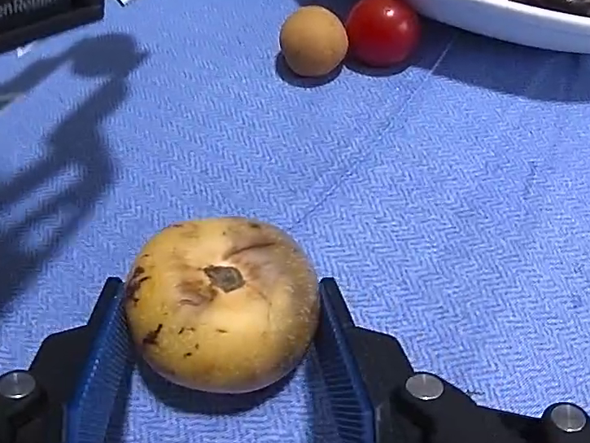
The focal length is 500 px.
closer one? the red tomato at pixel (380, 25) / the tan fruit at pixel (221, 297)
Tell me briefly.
The tan fruit.
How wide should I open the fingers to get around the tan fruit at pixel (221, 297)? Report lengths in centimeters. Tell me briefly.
Somewhere near 4.6 centimeters.
